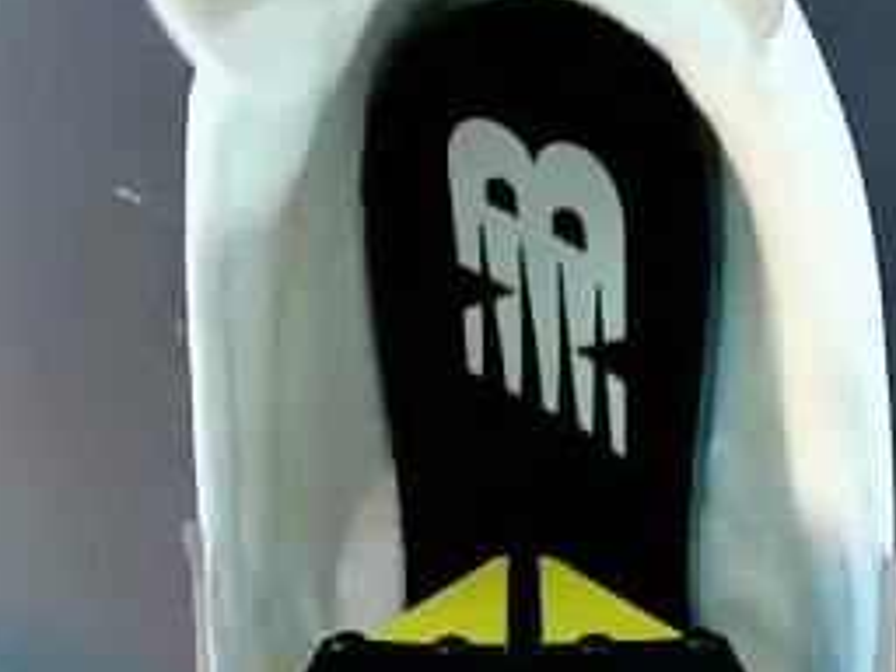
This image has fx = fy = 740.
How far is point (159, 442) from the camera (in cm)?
19.3
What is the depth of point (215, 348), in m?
0.090
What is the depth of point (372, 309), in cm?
13.0
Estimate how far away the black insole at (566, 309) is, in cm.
12.8
